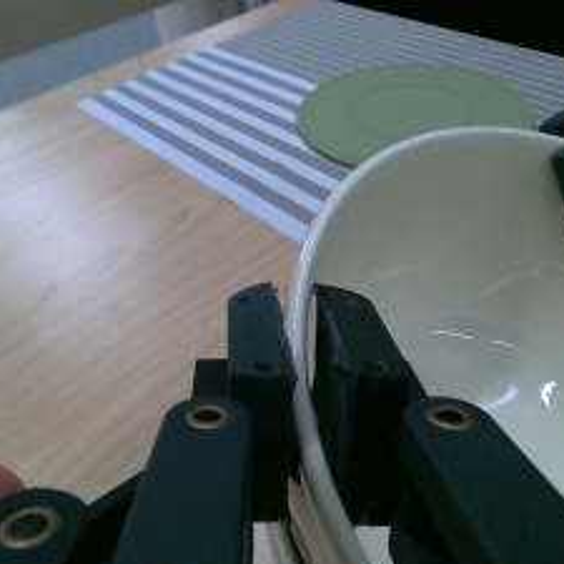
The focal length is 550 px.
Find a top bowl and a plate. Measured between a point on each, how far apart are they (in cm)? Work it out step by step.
Top bowl: at (522, 287), depth ≈ 14.5 cm
Plate: at (412, 114), depth ≈ 38.3 cm
Difference across the image ≈ 13.5 cm
Depth difference = 38.3 - 14.5 = 23.8 cm
Straight-line distance = √(difference across the image² + depth difference²) = √(13.5² + 23.8²) = 27.4 cm
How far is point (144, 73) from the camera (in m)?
0.493
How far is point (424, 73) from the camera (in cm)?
42.5
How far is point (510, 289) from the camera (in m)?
0.146
